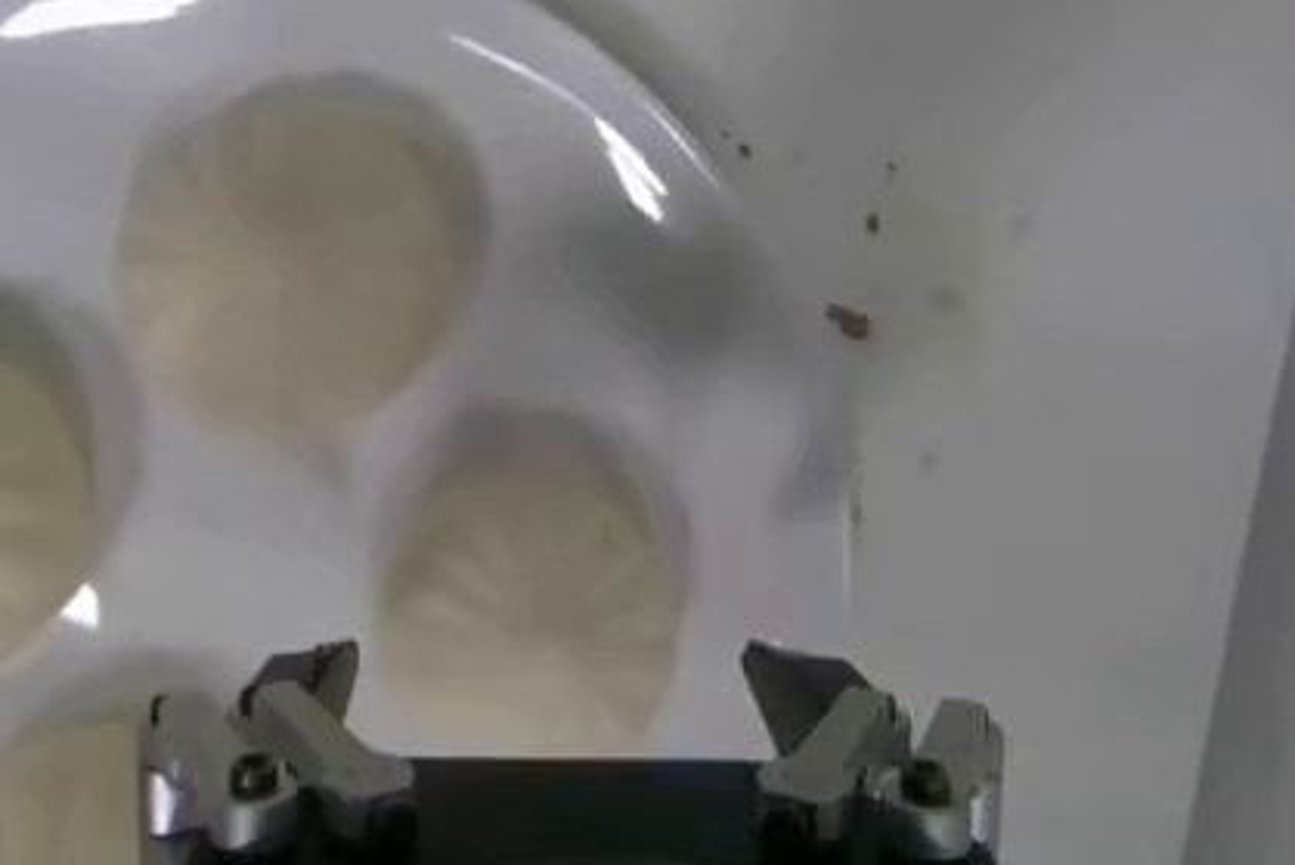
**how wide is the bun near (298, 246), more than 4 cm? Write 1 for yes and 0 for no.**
1

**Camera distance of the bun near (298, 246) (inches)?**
10.2 in

